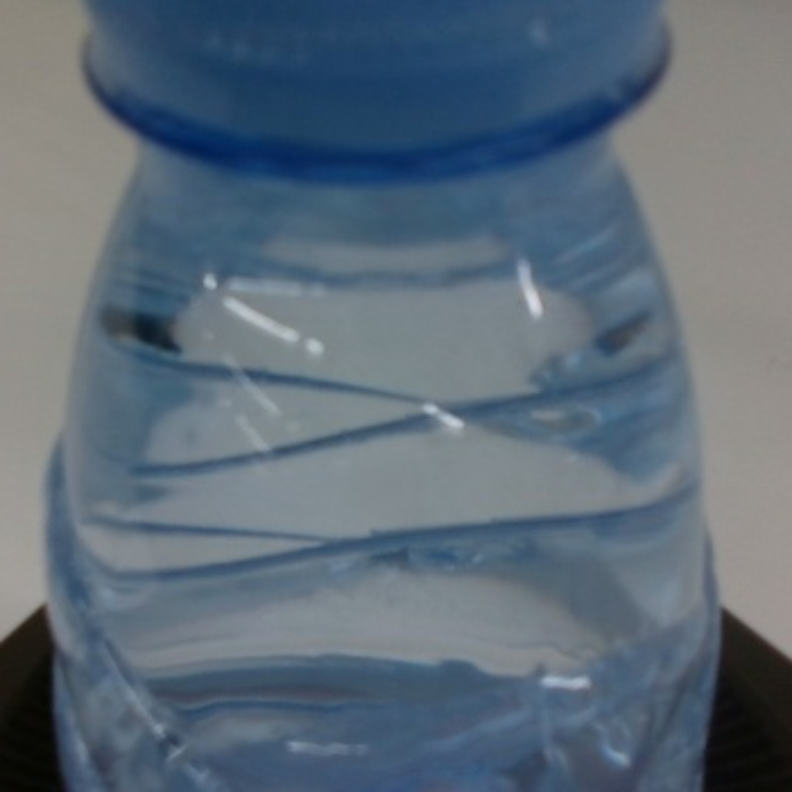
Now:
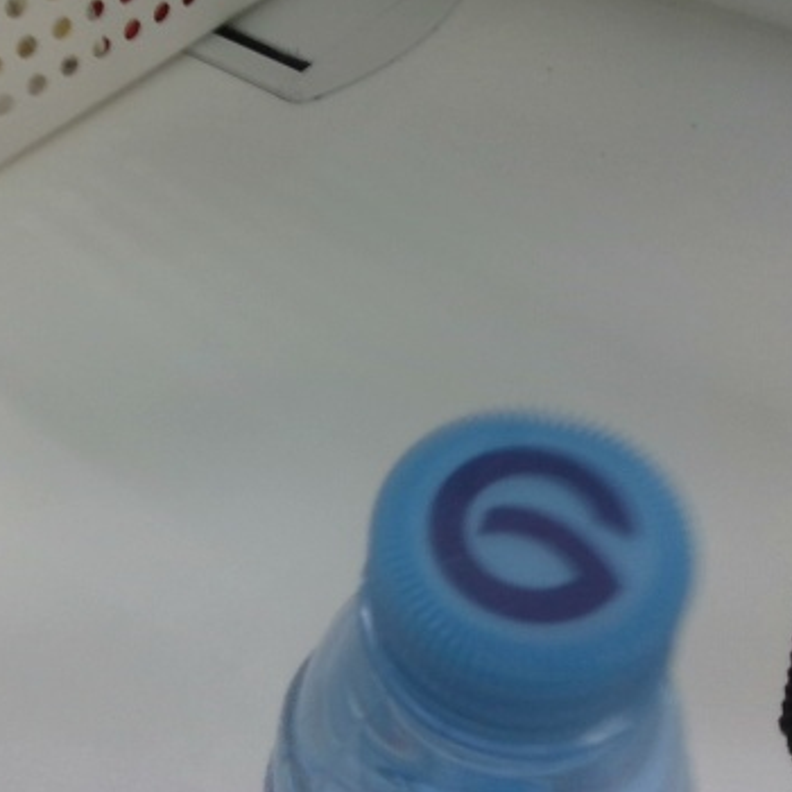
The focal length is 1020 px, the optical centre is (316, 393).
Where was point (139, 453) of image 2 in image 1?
out of view
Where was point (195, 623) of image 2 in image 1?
out of view
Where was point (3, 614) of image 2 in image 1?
out of view
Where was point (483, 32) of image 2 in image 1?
out of view
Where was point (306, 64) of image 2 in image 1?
out of view
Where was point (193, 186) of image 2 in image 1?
out of view
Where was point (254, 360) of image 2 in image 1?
[11, 294]
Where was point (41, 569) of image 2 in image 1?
out of view
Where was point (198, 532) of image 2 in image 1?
out of view
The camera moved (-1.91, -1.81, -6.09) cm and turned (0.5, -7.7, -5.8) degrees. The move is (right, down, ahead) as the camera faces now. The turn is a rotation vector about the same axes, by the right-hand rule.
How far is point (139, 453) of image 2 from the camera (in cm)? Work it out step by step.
Same point in image 1: out of view, so can't triangulate
Depth ≈ 30.4 cm
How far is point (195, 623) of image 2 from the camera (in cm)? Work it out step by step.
Same point in image 1: out of view, so can't triangulate
Depth ≈ 26.9 cm
